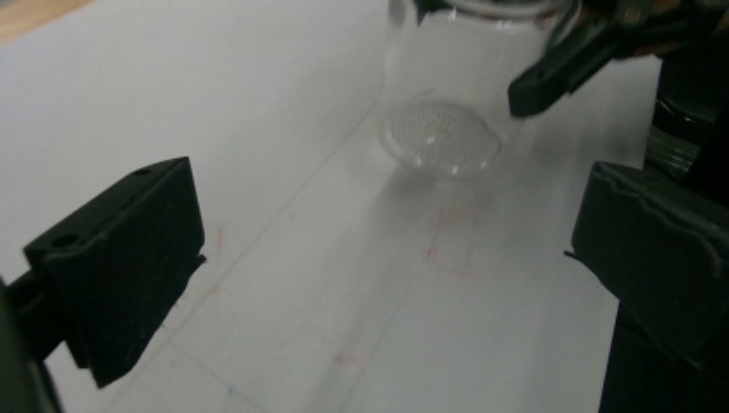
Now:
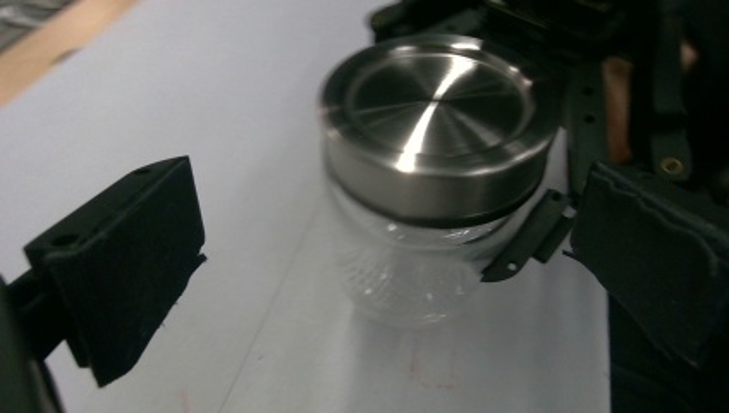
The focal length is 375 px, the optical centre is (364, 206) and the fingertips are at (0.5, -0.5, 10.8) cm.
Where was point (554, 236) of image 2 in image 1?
[582, 64]
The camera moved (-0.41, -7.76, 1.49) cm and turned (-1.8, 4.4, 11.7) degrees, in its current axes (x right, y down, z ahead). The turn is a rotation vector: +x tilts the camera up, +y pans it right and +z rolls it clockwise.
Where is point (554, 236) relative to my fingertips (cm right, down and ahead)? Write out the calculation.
Match in image 1: (582, 64)
Lens distortion: small
Without the rotation = (582, 64) rotated by (1.8, -4.4, -11.7) degrees = (515, 18)
Parallax in y = 18 − 236 = -218 px
Pixels from centre = 18 − 206 = -188 px
Depth = (focal length × move down − pixels from centre × move ahead) ÷ parallax = (375 × (-7.76) − (-188) × 1.49) ÷ (-218) = (-2910 − (-280.12)) ÷ (-218) = -2629.88 ÷ (-218) = 12.1 cm
Right of the camera = (x − centre x) × depth ÷ focal length = (554 − 364) × 12.1 ÷ 375 = 6.1 cm
Down from the camera = (y − centre y) × depth ÷ focal length = (236 − 206) × 12.1 ÷ 375 = 1.0 cm
Offset = (right, down, depth) − fingertips = (6.1, 1.0, 12.1) − (0.5, -0.5, 10.8) = (5.6, 1.5, 1.3) cm
Between the fingers? no
